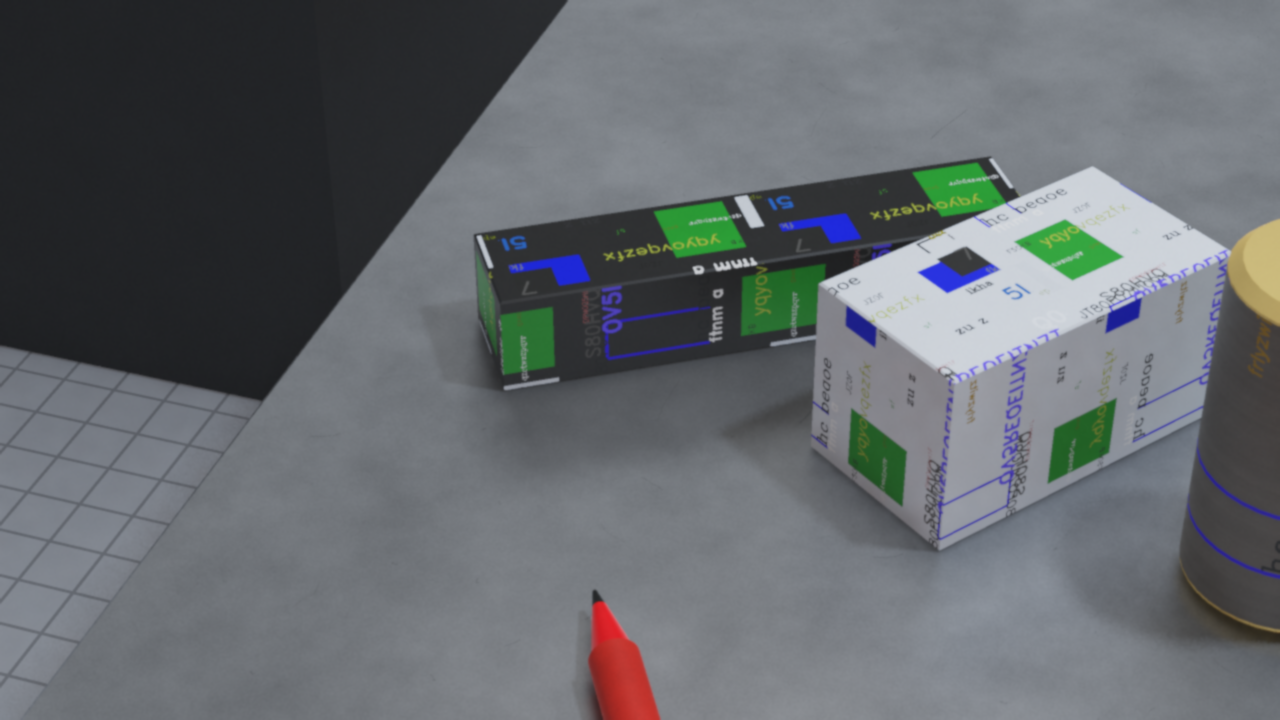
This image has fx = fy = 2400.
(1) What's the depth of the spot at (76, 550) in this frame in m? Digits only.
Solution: 1.793
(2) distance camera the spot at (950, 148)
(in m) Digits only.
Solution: 1.001
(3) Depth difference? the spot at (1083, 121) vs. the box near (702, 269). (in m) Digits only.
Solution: 0.156
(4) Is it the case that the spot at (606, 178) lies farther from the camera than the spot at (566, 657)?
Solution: Yes.
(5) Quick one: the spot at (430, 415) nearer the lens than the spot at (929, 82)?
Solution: Yes.
